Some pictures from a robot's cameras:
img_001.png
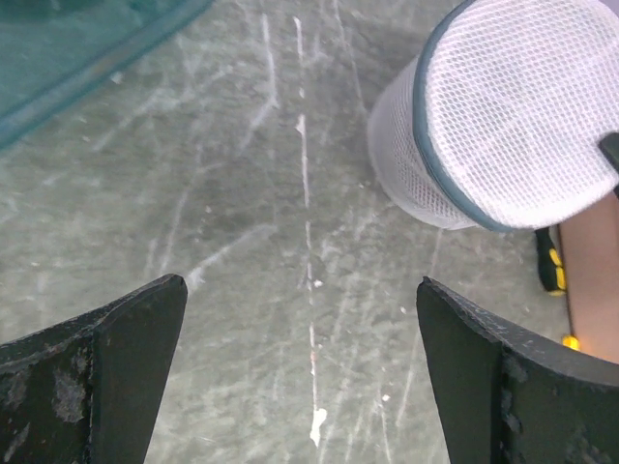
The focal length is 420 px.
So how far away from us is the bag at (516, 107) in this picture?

Around 26.2 centimetres.

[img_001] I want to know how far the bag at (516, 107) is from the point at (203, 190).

The distance is about 25.6 centimetres.

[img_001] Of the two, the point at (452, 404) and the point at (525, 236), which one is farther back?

I think the point at (525, 236).

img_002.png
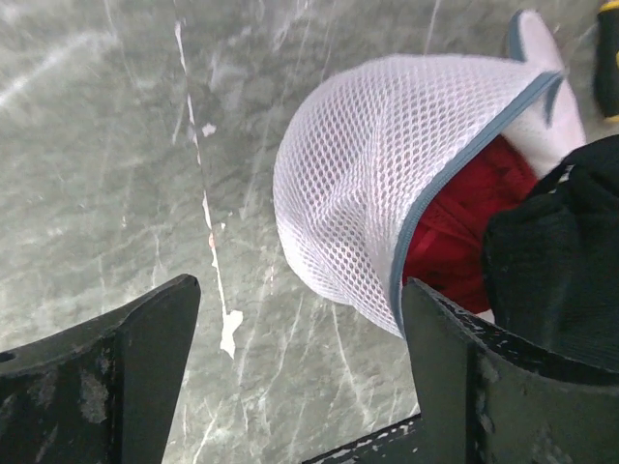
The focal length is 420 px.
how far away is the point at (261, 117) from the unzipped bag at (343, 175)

10.2 centimetres or so.

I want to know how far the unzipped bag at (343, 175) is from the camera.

About 19.4 centimetres.

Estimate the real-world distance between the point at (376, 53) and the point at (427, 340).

Somewhere around 24.2 centimetres.

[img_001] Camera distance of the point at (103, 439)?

The depth is 9.3 centimetres.

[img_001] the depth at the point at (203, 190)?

The depth is 37.5 centimetres.

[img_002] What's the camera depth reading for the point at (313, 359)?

Approximately 31.2 centimetres.

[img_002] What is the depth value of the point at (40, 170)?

Close to 22.8 centimetres.

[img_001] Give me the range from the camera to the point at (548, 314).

Approximately 58.9 centimetres.

